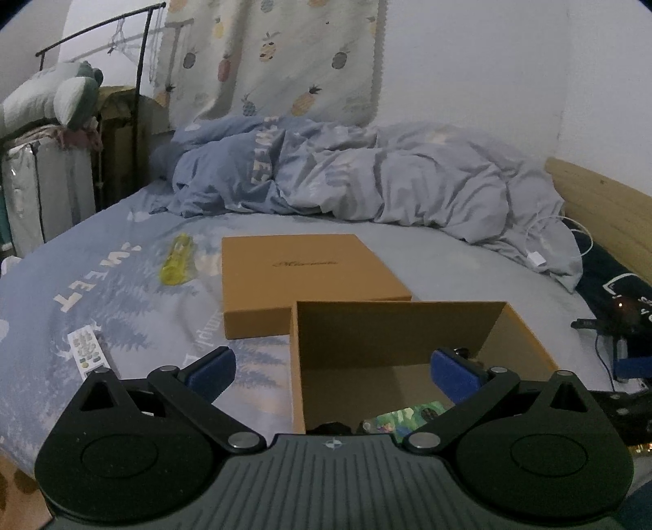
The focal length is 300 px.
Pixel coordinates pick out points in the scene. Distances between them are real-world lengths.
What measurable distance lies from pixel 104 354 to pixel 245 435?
15.25 inches

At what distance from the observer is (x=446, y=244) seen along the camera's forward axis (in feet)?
2.708

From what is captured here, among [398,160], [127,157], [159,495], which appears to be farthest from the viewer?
[127,157]

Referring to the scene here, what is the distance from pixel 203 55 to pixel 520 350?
1.573m

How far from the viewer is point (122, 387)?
0.070 m

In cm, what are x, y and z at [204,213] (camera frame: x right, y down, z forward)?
(-35.9, -18.1, 76.3)

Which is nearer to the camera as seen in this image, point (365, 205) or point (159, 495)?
point (159, 495)

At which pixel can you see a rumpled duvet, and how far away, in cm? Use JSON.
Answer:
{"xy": [367, 175], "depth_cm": 86.3}

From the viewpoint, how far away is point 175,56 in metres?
1.011

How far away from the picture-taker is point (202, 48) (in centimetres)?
100.8

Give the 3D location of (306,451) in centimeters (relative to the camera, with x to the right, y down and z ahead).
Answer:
(-0.6, 3.6, 5.7)

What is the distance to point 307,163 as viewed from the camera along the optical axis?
2.888 ft

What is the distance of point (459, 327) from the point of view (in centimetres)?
36.4

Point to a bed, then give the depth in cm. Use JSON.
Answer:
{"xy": [435, 261], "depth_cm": 70.4}

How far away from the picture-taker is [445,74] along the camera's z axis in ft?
3.514

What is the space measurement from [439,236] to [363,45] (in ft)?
3.013

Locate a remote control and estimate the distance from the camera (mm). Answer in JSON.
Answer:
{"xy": [88, 351], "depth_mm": 294}

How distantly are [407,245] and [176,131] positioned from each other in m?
1.107

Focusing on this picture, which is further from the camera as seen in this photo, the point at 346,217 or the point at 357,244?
the point at 346,217

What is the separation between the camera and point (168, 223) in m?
0.693
